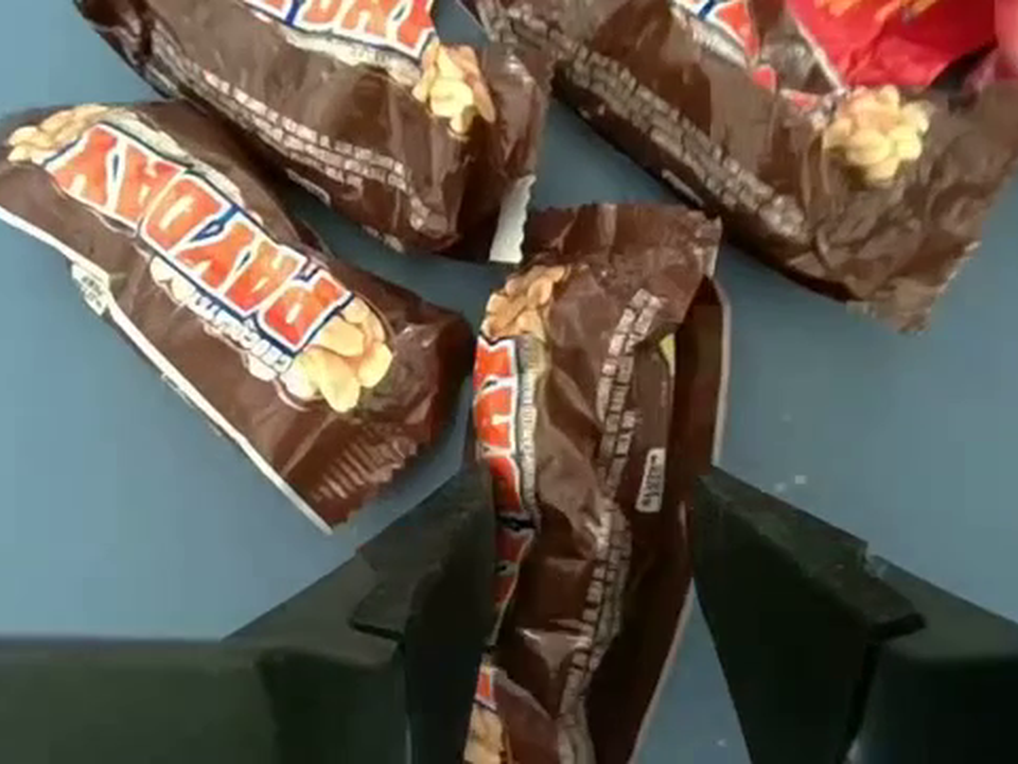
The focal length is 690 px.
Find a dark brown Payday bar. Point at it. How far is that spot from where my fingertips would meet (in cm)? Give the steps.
Where the fingertips would meet: pixel (593, 508), depth: about 11.0 cm
Dark brown Payday bar: pixel (308, 353), depth: about 9.9 cm
Ahead = object depth - fingertip depth = 9.9 - 11.0 = -1.1 cm
Right of the fingertips: about -4.2 cm
Down from the fingertips: about -2.4 cm
Distance = sqrt(ahead^2 + right^2 + down^2) = sqrt((-1.1)^2 + (-4.2)^2 + (-2.4)^2) = 5.0 cm
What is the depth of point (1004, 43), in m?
0.112
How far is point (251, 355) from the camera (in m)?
0.099
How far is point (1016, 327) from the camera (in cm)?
11.6
